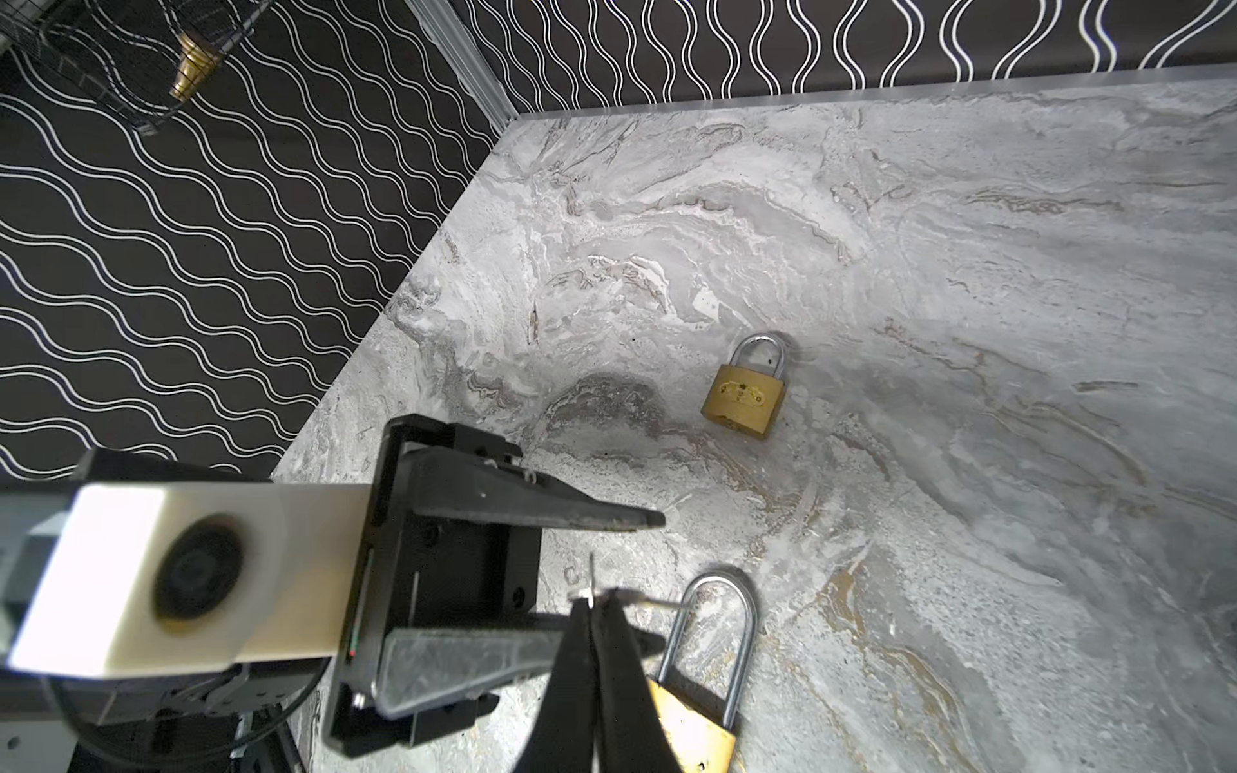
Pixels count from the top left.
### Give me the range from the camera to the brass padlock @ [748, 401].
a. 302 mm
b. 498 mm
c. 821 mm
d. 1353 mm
a

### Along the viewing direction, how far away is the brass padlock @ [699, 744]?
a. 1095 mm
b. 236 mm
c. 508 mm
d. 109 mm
b

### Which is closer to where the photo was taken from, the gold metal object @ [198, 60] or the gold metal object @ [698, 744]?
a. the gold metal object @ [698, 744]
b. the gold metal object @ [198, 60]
a

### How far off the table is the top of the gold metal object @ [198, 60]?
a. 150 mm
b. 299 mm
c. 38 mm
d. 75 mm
b

